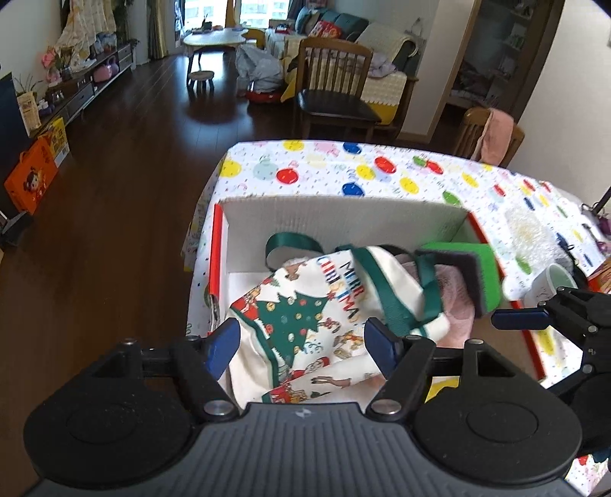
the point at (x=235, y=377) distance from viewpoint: 0.20 metres.
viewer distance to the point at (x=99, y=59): 1.94 metres.
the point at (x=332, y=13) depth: 2.52 metres.
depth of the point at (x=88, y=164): 1.50 metres.
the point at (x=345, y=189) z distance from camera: 0.44 metres.
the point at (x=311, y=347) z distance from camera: 0.24 metres.
